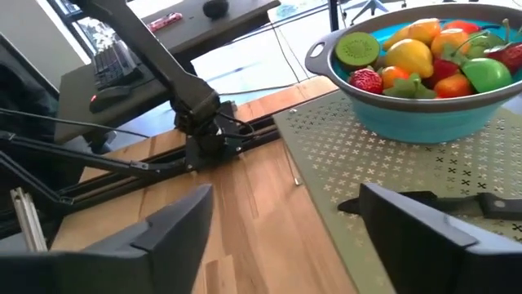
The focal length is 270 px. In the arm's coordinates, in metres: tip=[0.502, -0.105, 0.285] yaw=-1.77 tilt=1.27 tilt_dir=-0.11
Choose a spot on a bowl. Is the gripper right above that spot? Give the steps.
Bowl: at (410, 121)
Spot straight below the gripper: below the image
Gap right in the image: about 0.099 m
Gap up in the image: about 0.122 m
Image right, in the arm's axes = (cos(yaw), sin(yaw)) = (cos(-1.77), sin(-1.77)) = (-0.198, -0.980)
Image up, in the arm's axes = (-sin(yaw), cos(yaw)) = (0.980, -0.198)
Move = gap right * image right + gap up * image up = 0.099 * (-0.198, -0.980) + 0.122 * (0.980, -0.198) = (0.100, -0.121) m
Target = tip + move = (0.502, -0.105) + (0.100, -0.121) = (0.602, -0.226) m
Distance to move = sqrt(0.100^2 + (-0.121)^2) = 0.157 m
Lined up (within 0.02 m)? 0.157 >= 0.02, so no
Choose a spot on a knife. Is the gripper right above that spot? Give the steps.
Knife: at (483, 204)
Spot straight below the gripper: below the image
Gap right in the image: about 0.132 m
Gap up in the image: about 0.062 m
Image right, in the arm's axes = (cos(yaw), sin(yaw)) = (cos(-1.77), sin(-1.77)) = (-0.198, -0.980)
Image up, in the arm's axes = (-sin(yaw), cos(yaw)) = (0.980, -0.198)
Move = gap right * image right + gap up * image up = 0.132 * (-0.198, -0.980) + 0.062 * (0.980, -0.198) = (0.035, -0.142) m
Target = tip + move = (0.502, -0.105) + (0.035, -0.142) = (0.537, -0.247) m
Distance to move = sqrt(0.035^2 + (-0.142)^2) = 0.146 m
Lined up (within 0.02 m)? 0.146 >= 0.02, so no
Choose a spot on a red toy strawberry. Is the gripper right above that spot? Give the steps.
Red toy strawberry: at (364, 80)
Spot straight below the gripper: below the image
Gap right in the image: about 0.072 m
Gap up in the image: about 0.163 m
Image right, in the arm's axes = (cos(yaw), sin(yaw)) = (cos(-1.77), sin(-1.77)) = (-0.198, -0.980)
Image up, in the arm's axes = (-sin(yaw), cos(yaw)) = (0.980, -0.198)
Move = gap right * image right + gap up * image up = 0.072 * (-0.198, -0.980) + 0.163 * (0.980, -0.198) = (0.145, -0.103) m
Target = tip + move = (0.502, -0.105) + (0.145, -0.103) = (0.647, -0.208) m
Distance to move = sqrt(0.145^2 + (-0.103)^2) = 0.178 m
Lined up (within 0.02 m)? 0.178 >= 0.02, so no
